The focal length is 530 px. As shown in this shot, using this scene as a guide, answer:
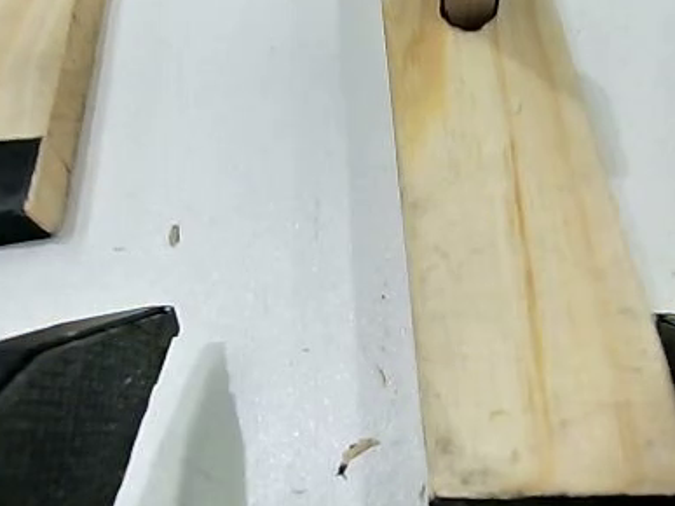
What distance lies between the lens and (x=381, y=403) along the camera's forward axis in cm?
10.5

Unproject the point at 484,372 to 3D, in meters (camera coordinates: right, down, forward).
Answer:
(0.022, 0.018, 0.075)

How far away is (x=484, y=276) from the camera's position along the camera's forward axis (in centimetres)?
8.2

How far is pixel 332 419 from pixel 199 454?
27 millimetres

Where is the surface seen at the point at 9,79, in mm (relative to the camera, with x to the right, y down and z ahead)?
(-78, -41, 147)

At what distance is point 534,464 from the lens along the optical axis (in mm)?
68

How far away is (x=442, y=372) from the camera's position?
76 millimetres

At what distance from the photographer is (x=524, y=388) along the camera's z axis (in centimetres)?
7.3

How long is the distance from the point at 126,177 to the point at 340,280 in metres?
0.062

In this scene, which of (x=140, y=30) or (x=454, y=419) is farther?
(x=140, y=30)

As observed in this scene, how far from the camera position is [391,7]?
114 mm

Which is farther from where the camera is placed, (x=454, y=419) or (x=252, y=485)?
(x=252, y=485)

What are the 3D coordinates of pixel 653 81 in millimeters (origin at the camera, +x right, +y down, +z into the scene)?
(78, -43, 124)

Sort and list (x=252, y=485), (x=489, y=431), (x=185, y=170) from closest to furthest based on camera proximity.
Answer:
(x=489, y=431) < (x=252, y=485) < (x=185, y=170)

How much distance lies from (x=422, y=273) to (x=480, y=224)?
13 mm

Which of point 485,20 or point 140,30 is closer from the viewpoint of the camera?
point 485,20

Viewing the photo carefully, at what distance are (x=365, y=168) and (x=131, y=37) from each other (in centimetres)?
8.1

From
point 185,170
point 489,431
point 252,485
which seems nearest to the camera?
point 489,431

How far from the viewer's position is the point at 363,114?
138 mm

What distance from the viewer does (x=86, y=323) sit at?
0.086 metres

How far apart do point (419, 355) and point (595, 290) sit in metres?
0.030

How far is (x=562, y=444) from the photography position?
68mm
